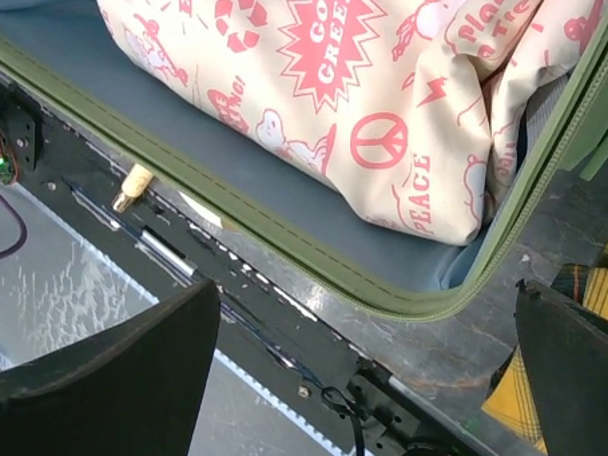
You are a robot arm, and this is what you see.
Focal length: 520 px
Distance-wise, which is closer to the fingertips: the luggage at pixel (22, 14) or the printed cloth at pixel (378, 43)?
It's the printed cloth that's closer.
